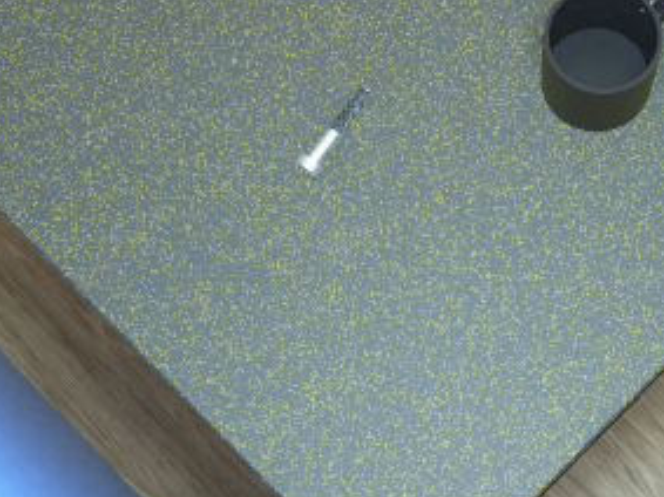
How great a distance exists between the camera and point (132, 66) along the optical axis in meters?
1.339

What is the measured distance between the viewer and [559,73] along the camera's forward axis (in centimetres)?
122.9

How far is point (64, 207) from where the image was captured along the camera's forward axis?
51.99 inches

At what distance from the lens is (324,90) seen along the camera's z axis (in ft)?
4.348
